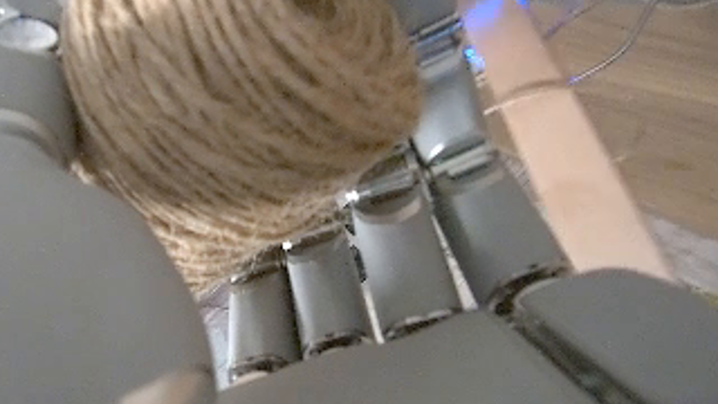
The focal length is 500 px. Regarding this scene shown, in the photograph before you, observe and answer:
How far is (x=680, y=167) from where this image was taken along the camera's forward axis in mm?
549

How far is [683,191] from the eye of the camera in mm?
572

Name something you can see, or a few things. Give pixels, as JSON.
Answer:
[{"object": "pale wooden hanger bar", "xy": [577, 182]}]

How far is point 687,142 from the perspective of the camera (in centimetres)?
52.2

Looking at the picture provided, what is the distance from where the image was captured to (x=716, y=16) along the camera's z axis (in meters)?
0.421
